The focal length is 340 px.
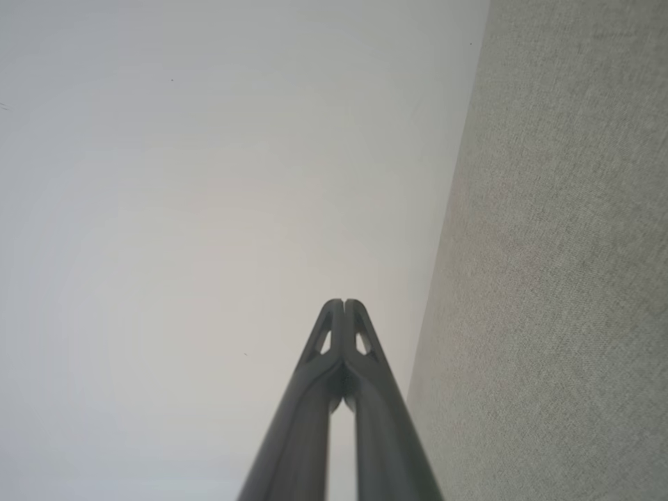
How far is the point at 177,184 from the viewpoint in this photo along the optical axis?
498 mm

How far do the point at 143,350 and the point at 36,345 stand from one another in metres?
0.177

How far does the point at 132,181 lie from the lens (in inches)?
19.27

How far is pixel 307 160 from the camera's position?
1.671ft

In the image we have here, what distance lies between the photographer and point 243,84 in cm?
46.6

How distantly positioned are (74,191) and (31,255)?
0.433 feet

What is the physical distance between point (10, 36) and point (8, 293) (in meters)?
0.370

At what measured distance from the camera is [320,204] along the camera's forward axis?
0.534 meters

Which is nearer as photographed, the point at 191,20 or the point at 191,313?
the point at 191,20

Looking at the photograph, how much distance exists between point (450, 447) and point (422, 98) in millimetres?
443

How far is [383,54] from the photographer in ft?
1.539

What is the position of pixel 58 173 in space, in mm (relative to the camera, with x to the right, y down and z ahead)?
(-377, -105, 474)

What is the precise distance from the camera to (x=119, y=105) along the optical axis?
454 millimetres

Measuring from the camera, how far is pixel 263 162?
50.5 centimetres

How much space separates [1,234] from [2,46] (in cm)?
25.3

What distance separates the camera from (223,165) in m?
0.500

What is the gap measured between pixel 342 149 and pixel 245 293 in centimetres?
28.0

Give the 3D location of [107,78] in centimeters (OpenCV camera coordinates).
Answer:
(-28.3, -21.5, 44.1)

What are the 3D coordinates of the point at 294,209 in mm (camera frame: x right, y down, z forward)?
(-60, -64, 535)
